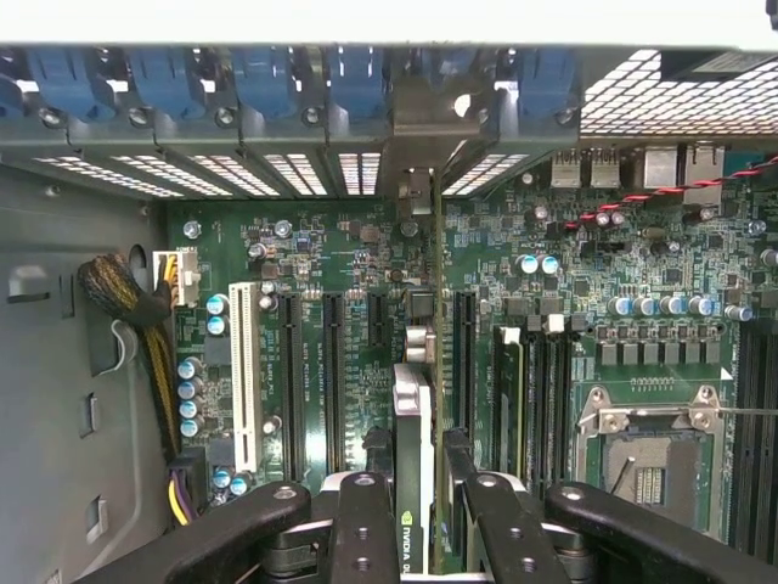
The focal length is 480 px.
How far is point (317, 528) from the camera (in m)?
0.095
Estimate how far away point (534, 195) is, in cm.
22.5
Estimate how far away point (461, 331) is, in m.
0.226
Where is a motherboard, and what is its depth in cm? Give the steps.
Location: (596, 331)
Edges: (176, 339), (747, 361)
Apparent span = √((747 - 176)² + (361 - 339)²) = 571 px
Real span ≈ 27.9 cm
Depth = focal length × real span / apparent span = 480 × 27.9 / 571 = 23.5 cm
